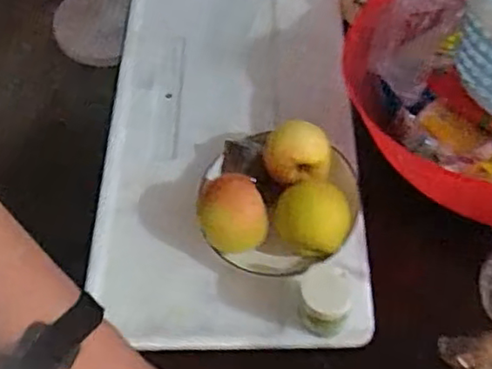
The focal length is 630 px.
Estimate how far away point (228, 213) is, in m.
0.622
